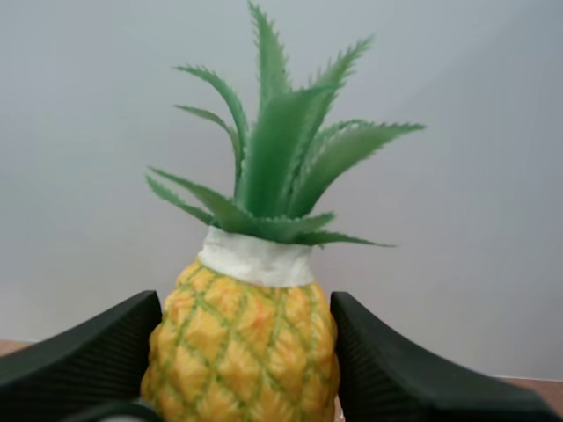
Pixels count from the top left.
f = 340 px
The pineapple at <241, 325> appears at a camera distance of 8.7 cm.
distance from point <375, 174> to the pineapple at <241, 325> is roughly 25.3 cm
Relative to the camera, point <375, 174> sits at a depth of 31.2 cm.
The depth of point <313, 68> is 27.2 cm.
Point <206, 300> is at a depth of 9.1 cm.
